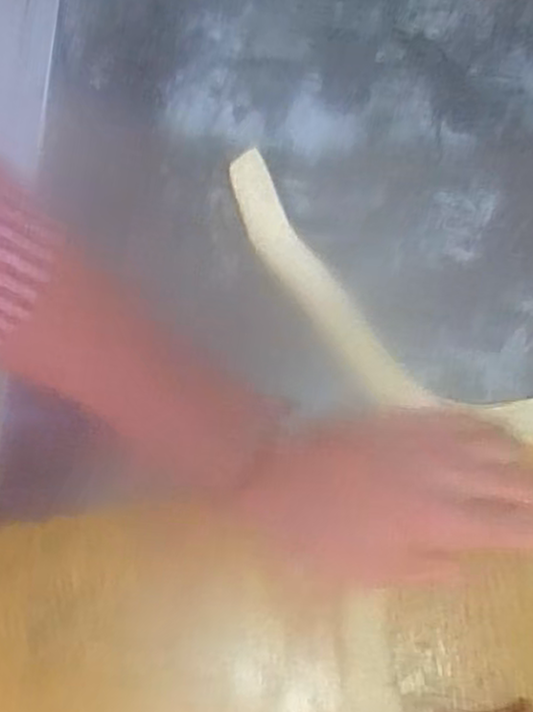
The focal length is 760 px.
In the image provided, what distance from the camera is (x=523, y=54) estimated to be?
0.489m

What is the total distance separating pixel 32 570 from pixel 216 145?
0.271 metres

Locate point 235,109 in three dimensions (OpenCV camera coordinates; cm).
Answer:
(-1.9, -15.1, 48.1)

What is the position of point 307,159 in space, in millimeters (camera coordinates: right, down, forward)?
(25, -119, 475)

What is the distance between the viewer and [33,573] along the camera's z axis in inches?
15.95

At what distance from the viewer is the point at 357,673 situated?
388 mm

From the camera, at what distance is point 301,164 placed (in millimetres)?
474

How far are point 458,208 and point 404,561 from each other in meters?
0.225

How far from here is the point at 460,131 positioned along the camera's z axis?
0.477m

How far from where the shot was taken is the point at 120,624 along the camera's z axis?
1.324ft

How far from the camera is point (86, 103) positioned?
0.484 metres

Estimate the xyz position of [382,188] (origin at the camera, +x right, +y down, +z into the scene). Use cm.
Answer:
(7.1, -10.1, 47.2)

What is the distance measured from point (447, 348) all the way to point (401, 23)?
213 mm

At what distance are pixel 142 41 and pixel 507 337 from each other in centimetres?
29.6

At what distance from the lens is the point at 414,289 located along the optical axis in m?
0.454

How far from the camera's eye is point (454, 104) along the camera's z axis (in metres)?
0.482
